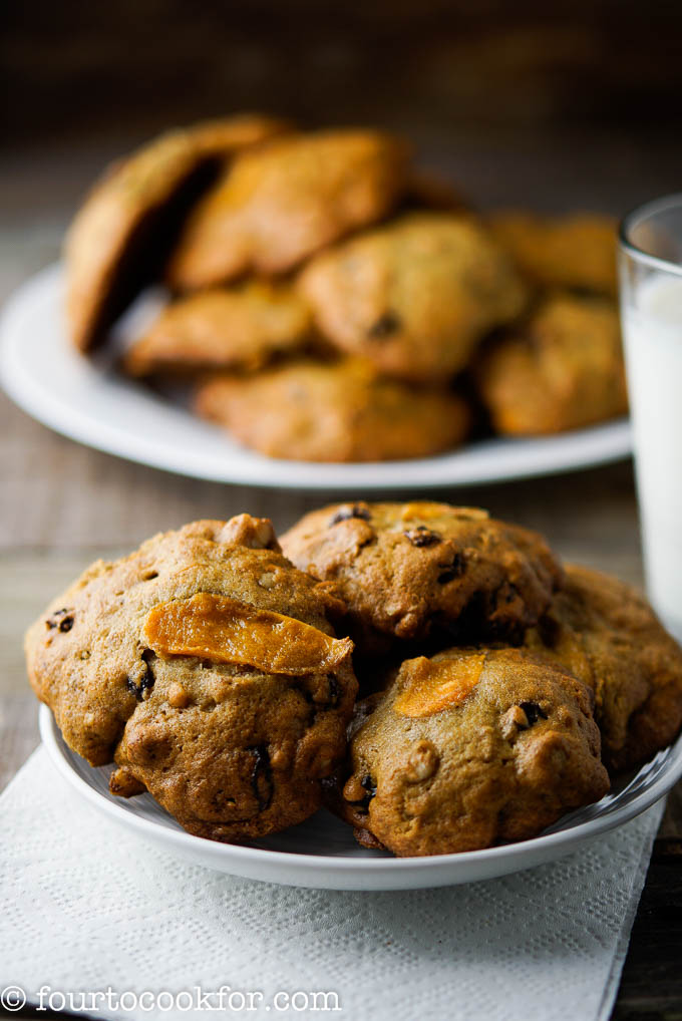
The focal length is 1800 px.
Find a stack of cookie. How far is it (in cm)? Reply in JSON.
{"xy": [344, 296], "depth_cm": 62.1}
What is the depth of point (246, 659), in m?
0.410
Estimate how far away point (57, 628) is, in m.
0.433
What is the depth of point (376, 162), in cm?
65.1
